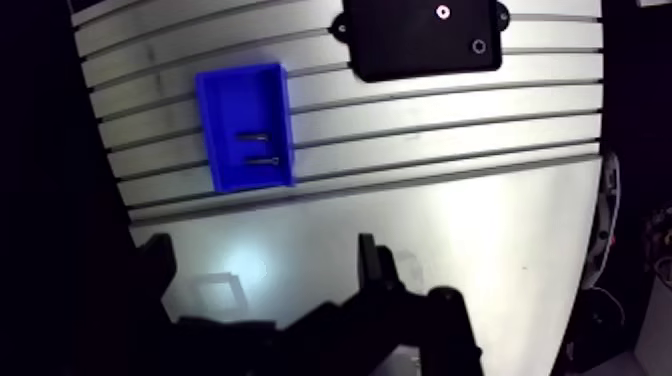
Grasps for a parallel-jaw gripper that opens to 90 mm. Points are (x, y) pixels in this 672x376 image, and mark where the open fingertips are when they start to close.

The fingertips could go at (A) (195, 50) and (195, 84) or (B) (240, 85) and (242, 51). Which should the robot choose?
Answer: B

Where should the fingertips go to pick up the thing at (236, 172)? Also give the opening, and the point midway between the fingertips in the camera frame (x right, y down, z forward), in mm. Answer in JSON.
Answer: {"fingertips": [[193, 94], [228, 115]], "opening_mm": 54, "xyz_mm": [-151, -116, 452]}

